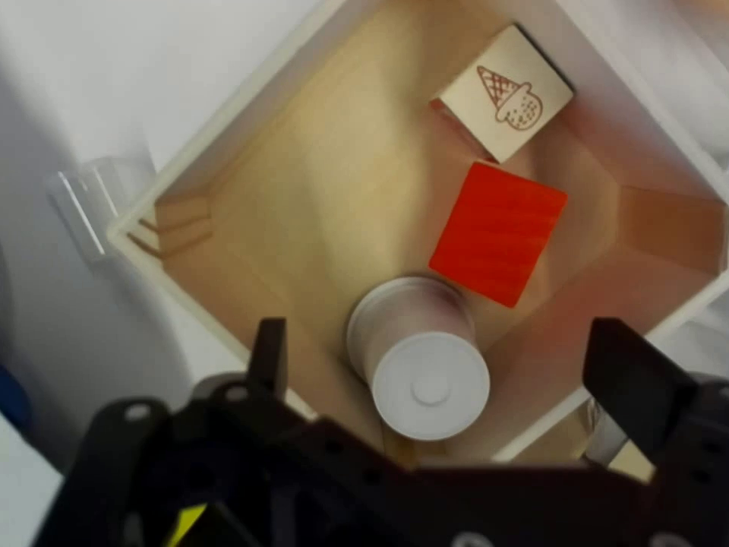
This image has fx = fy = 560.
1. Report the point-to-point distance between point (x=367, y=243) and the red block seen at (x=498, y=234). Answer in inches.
2.1 inches
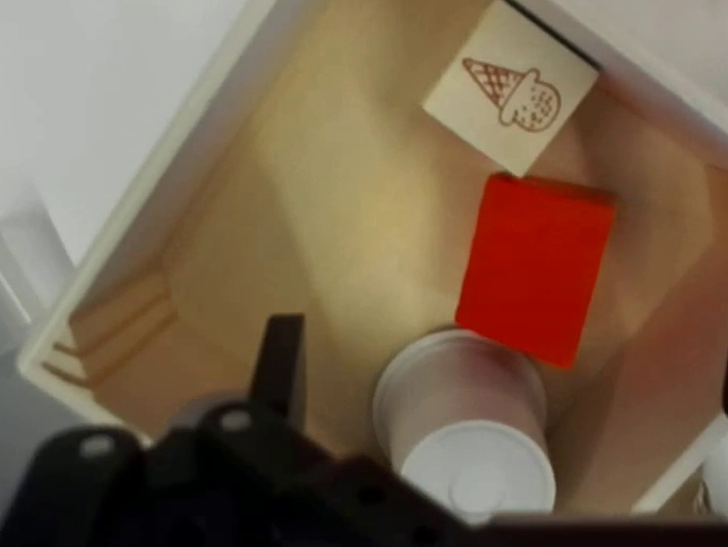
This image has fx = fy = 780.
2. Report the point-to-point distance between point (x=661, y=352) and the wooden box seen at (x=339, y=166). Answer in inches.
4.0 inches
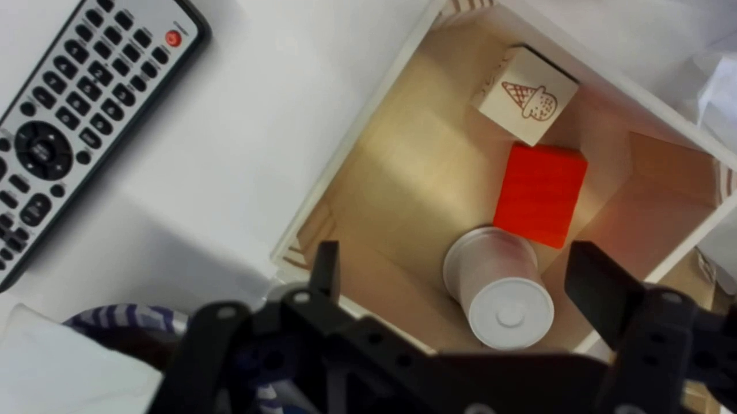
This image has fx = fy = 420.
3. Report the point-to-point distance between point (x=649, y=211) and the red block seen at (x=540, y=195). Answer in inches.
1.8 inches
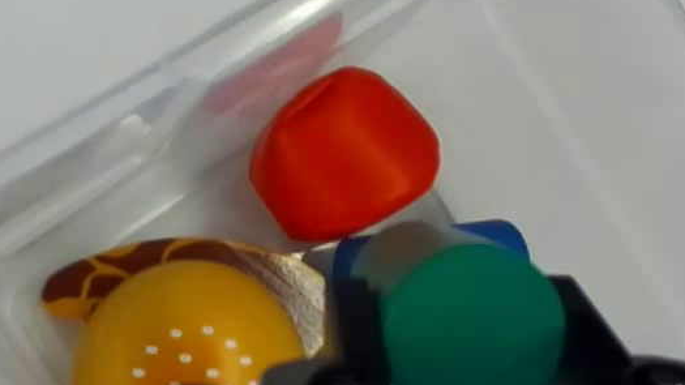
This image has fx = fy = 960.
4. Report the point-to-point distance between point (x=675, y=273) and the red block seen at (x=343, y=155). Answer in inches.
4.9 inches
